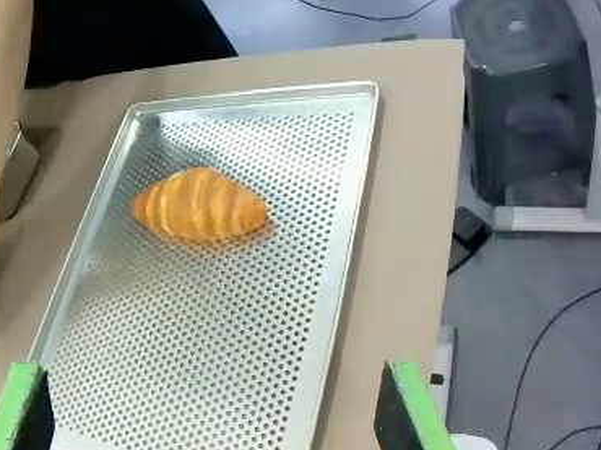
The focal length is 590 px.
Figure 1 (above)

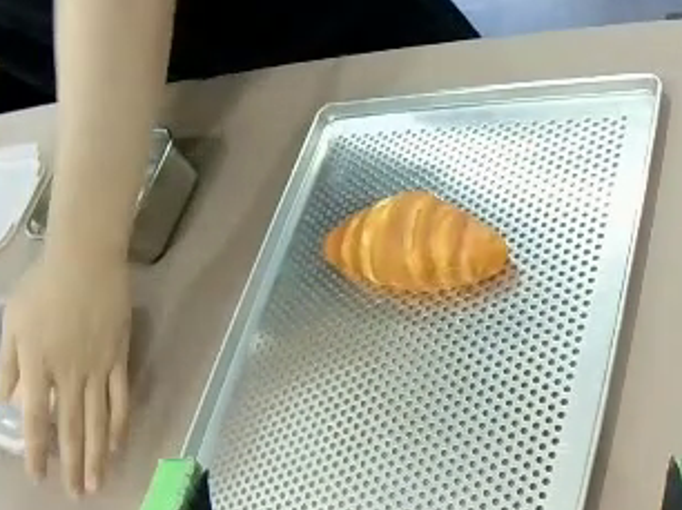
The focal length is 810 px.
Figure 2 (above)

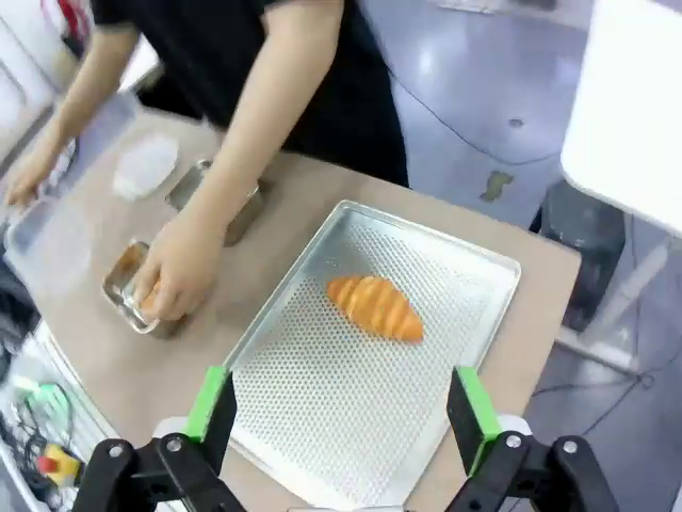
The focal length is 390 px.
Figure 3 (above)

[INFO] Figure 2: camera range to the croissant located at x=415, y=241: 53 cm
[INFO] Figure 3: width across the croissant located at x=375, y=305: 7 cm
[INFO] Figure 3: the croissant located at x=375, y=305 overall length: 13 cm
